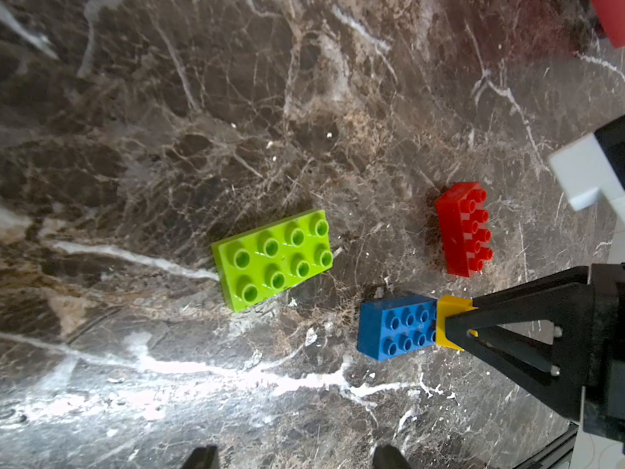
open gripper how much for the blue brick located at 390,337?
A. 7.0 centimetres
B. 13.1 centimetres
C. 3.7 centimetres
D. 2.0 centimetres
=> C
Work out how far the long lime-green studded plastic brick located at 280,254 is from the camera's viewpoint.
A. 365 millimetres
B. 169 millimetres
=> B
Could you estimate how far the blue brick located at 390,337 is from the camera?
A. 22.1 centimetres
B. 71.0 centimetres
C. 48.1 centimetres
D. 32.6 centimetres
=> A
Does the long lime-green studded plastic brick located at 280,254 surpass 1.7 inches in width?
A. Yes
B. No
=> B
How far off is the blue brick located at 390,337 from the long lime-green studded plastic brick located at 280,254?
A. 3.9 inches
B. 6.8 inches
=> A
